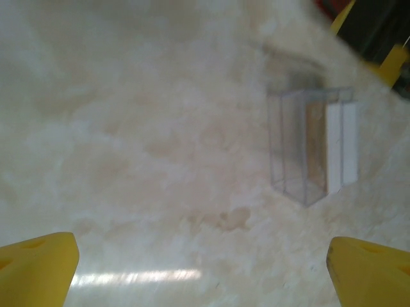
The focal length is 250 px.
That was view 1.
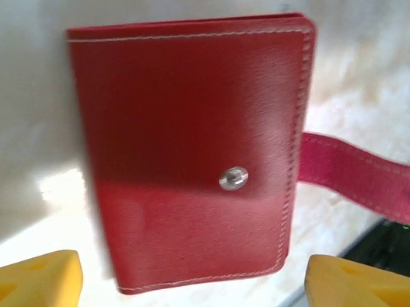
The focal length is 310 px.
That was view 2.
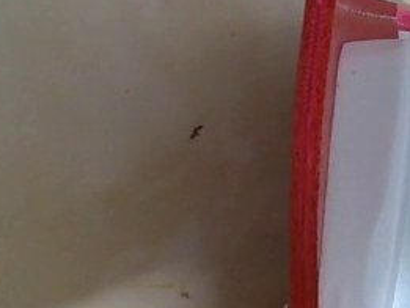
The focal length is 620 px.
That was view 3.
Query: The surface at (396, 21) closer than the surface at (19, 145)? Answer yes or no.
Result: No
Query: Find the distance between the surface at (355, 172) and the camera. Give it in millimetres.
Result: 126 millimetres
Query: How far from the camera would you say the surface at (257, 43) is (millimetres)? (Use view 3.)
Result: 116 millimetres
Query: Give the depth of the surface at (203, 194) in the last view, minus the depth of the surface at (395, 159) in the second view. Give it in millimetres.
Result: -195 millimetres
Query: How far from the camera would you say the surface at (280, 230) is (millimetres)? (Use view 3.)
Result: 131 millimetres
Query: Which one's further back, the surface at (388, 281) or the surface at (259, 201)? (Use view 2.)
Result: The surface at (259, 201)
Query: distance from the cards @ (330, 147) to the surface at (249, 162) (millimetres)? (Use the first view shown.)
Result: 79 millimetres
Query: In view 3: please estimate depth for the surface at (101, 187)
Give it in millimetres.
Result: 106 millimetres
